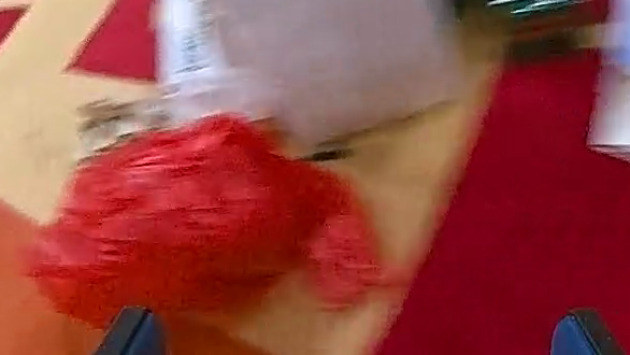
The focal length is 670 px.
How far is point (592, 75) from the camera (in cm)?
19.3
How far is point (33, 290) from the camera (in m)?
0.252
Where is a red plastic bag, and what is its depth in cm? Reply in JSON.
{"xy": [196, 217], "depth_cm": 17.6}
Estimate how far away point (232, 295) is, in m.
0.195
